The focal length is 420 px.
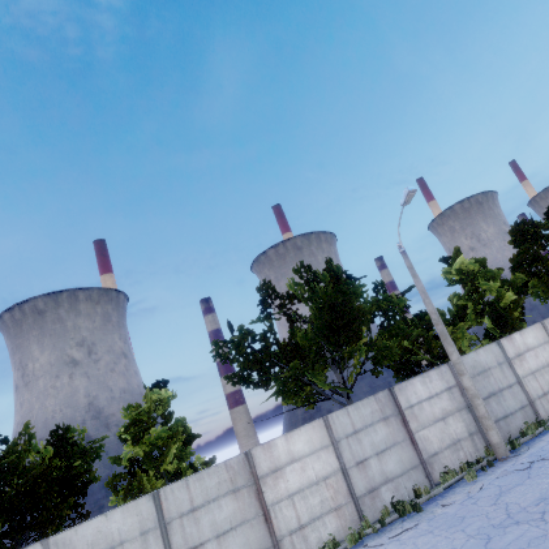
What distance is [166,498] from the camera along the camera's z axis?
13.6 meters

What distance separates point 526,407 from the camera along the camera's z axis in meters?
16.6

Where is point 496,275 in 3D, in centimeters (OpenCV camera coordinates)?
(1171, 10, 2052)

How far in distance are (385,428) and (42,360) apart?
85.9 m

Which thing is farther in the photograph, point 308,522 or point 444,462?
point 444,462

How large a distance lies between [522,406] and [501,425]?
4.70 feet

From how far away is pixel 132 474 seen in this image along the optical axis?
18.9 metres

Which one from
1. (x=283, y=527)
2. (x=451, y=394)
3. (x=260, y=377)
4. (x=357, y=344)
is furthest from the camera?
(x=260, y=377)

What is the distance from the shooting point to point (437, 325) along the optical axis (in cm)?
1595

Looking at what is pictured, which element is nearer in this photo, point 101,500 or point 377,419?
point 377,419

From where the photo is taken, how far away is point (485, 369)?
17.0 m

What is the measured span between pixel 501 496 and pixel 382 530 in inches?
154

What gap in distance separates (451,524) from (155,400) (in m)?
13.1

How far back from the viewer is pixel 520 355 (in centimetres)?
1753

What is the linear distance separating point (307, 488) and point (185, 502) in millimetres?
3843

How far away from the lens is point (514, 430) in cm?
1616

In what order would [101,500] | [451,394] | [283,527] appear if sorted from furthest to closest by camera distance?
[101,500] > [451,394] > [283,527]

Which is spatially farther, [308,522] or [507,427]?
[507,427]

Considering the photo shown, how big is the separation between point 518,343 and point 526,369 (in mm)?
1161

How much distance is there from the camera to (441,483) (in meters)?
14.8

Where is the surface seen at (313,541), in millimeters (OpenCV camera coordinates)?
(1378, 8537, 13812)

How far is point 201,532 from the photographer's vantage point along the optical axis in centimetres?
1346

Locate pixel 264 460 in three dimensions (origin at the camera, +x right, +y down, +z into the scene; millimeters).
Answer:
(-211, 6220, 14521)
